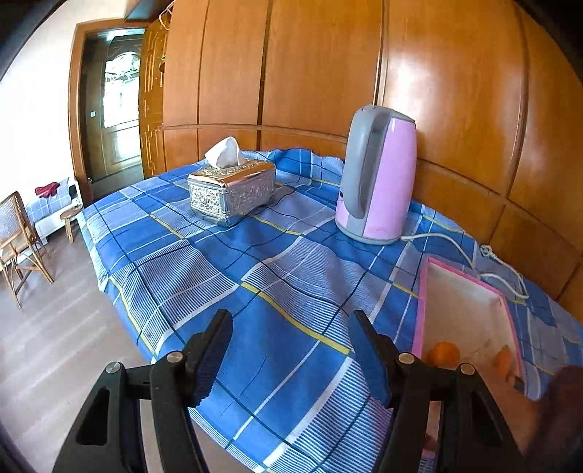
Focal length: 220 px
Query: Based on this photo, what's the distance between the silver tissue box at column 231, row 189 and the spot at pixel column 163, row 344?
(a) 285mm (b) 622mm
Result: (a) 285mm
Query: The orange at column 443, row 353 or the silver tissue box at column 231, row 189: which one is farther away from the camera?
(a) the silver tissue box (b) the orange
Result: (a) the silver tissue box
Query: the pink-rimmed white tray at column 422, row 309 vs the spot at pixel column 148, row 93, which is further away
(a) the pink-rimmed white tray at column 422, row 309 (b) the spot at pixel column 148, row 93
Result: (b) the spot at pixel column 148, row 93
